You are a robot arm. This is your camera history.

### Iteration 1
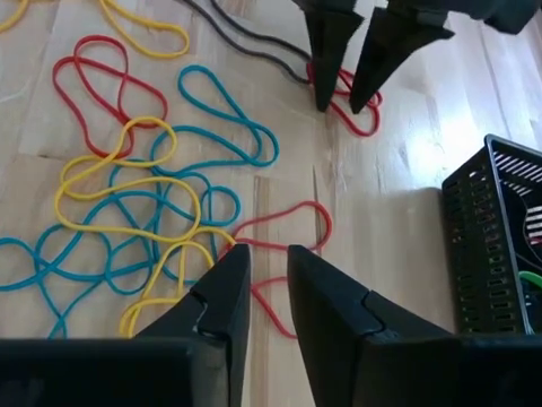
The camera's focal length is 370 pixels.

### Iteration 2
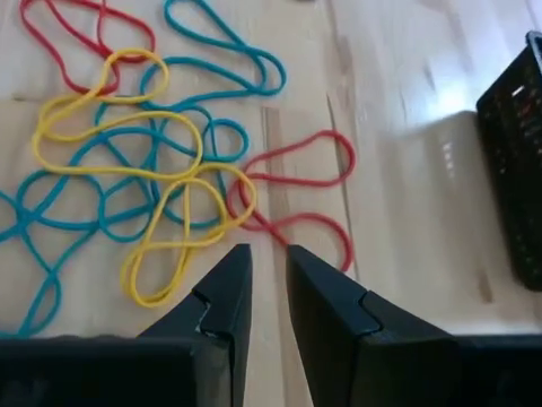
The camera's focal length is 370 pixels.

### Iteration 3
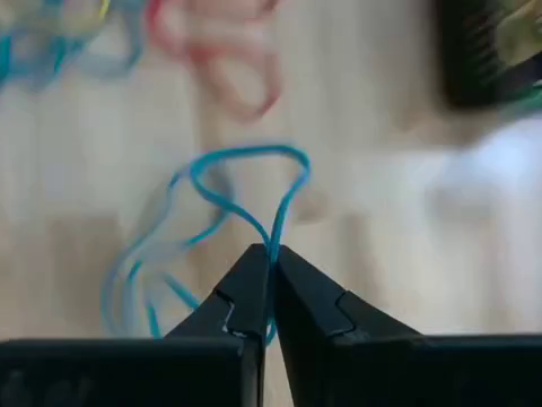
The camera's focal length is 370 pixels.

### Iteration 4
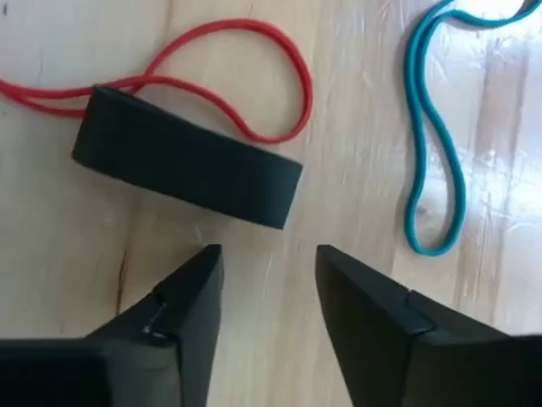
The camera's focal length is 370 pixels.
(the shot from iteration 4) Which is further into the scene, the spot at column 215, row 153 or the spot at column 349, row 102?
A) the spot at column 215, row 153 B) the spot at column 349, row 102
B
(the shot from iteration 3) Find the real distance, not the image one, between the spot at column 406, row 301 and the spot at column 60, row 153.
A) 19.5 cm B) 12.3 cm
A
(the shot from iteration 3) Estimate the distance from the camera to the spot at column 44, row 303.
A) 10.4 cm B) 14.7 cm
B
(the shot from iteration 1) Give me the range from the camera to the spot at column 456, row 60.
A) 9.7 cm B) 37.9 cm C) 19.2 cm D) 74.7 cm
B
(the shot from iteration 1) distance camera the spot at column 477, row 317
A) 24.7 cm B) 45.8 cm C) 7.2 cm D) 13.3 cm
A
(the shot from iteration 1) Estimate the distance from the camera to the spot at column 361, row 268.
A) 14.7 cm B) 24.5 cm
B
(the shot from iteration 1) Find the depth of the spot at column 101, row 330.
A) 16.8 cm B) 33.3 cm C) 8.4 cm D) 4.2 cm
A
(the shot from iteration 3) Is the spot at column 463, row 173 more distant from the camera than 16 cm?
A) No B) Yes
B
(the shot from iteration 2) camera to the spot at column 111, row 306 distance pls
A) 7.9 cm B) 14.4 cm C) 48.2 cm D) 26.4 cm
B
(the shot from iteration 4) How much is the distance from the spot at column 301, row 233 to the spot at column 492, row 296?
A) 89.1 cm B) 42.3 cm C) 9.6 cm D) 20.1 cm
C
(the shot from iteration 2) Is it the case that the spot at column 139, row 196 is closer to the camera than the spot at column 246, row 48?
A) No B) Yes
B
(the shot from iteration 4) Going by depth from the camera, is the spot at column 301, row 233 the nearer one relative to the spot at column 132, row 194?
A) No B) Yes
A
